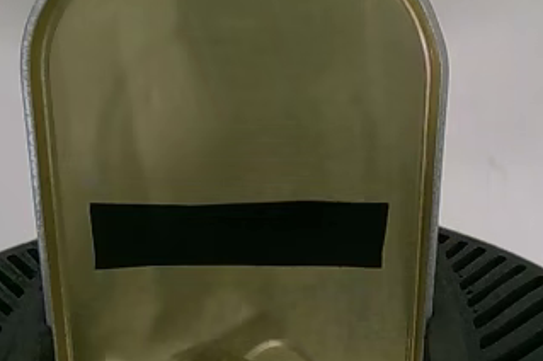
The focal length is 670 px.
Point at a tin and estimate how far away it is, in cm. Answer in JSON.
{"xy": [239, 85], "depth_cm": 8.6}
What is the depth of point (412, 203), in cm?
9.0
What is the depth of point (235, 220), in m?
0.089
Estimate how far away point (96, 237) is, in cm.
8.9
